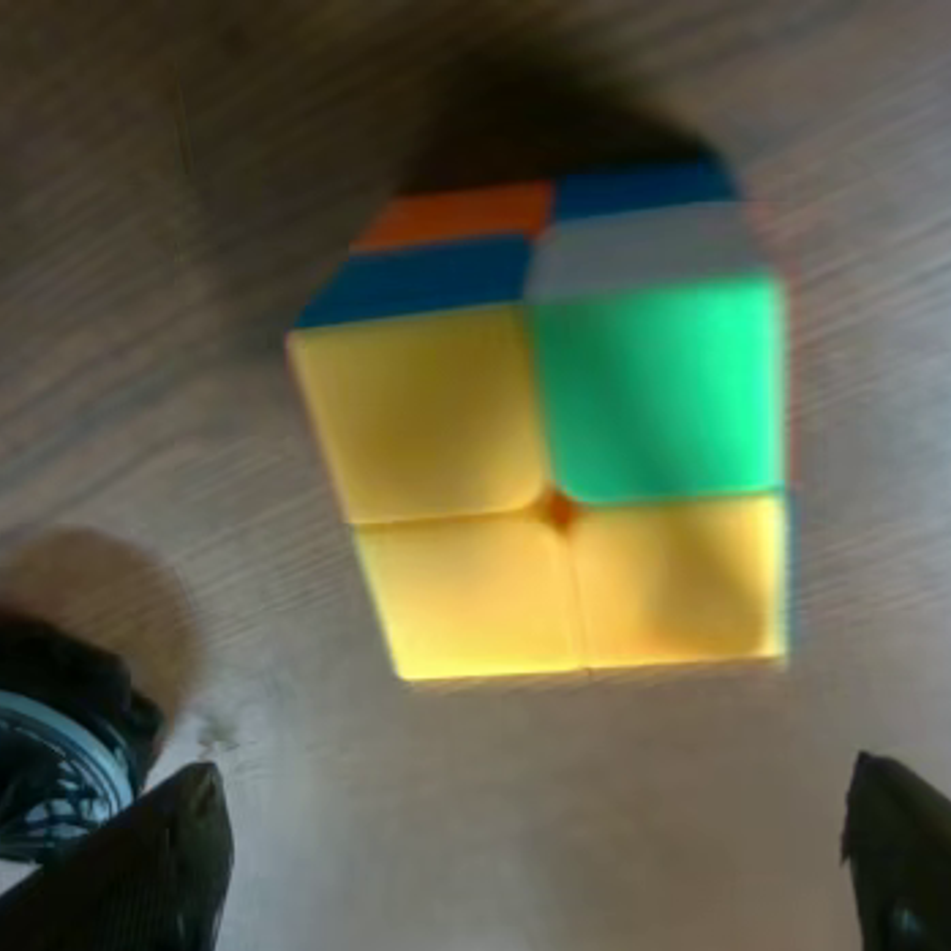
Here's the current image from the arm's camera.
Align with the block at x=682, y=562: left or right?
right
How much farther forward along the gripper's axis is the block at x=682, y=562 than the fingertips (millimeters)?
14 mm
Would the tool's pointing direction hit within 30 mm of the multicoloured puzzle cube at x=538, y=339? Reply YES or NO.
NO
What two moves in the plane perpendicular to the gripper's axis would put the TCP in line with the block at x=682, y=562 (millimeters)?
right by 19 mm / up by 23 mm
